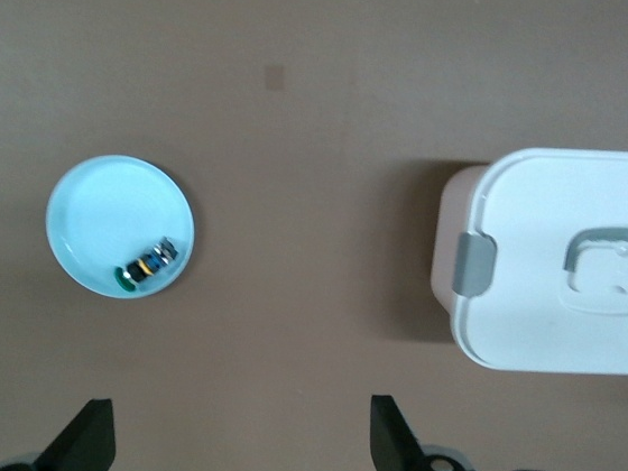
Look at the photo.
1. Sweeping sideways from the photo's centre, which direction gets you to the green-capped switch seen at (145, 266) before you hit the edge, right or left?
Left
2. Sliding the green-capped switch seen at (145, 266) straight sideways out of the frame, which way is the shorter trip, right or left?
Left
